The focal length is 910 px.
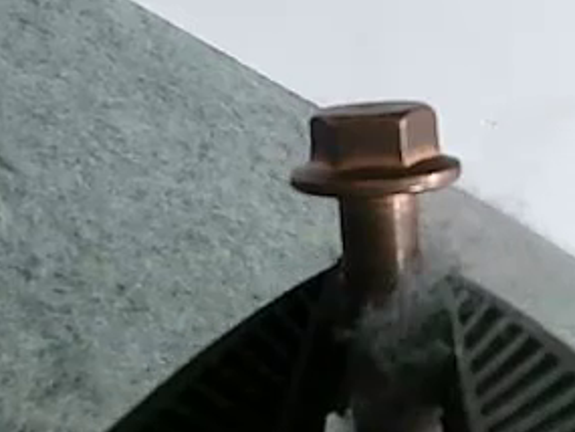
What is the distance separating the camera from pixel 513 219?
67.7cm

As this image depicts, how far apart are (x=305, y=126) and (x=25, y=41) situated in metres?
0.177

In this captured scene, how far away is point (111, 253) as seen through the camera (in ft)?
1.100

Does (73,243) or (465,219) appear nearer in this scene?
(73,243)

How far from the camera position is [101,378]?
0.961ft

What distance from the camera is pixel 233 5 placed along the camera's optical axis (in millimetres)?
496

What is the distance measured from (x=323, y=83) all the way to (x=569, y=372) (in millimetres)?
455

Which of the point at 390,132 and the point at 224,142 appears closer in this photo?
the point at 390,132

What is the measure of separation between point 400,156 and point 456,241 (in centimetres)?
46.7

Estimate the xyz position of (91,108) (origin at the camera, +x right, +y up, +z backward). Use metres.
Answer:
(-0.080, 0.045, -0.388)

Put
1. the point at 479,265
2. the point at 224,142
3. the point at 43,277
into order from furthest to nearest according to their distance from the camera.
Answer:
the point at 479,265 > the point at 224,142 > the point at 43,277

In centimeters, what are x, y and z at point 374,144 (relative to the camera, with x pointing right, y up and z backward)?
(1.0, 0.9, -11.0)

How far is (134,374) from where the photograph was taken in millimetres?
303

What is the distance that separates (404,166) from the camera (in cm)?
11.0

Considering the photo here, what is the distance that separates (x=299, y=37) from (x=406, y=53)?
70 millimetres

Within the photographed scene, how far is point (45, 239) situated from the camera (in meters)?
0.317

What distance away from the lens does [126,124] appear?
39.7 cm
